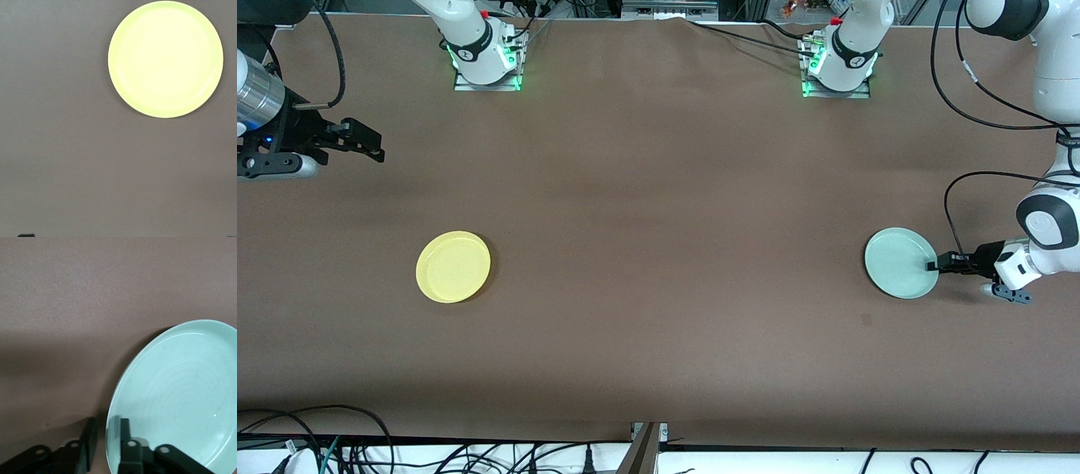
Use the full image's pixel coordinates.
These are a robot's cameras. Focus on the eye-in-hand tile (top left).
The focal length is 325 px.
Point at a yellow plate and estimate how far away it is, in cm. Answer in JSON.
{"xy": [167, 59], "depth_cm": 53.0}
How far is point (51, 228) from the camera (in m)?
0.60
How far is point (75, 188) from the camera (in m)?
0.58
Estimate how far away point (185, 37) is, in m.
0.52
